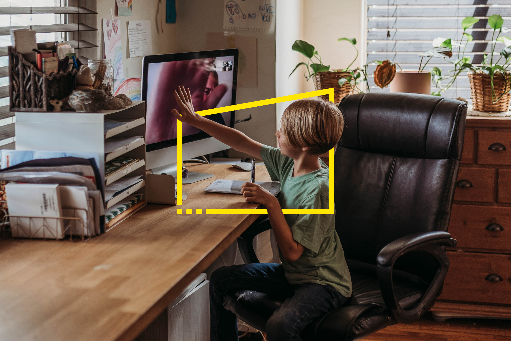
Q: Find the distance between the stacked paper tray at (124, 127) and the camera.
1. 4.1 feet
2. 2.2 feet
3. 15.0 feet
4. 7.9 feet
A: 4. 7.9 feet
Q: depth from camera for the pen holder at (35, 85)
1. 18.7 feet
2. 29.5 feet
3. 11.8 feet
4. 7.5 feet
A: 4. 7.5 feet
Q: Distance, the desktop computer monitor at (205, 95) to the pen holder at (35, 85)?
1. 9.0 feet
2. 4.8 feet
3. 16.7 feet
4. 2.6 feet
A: 4. 2.6 feet
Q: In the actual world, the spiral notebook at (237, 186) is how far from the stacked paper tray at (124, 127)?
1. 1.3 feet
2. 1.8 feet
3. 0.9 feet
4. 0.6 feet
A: 2. 1.8 feet
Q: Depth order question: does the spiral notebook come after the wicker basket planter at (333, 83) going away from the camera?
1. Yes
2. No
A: 2. No
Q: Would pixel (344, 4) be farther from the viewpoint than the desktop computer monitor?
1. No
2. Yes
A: 2. Yes
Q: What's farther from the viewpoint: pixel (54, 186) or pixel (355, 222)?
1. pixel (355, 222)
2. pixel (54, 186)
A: 1. pixel (355, 222)
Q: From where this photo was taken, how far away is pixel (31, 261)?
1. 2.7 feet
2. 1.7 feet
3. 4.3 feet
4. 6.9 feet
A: 4. 6.9 feet
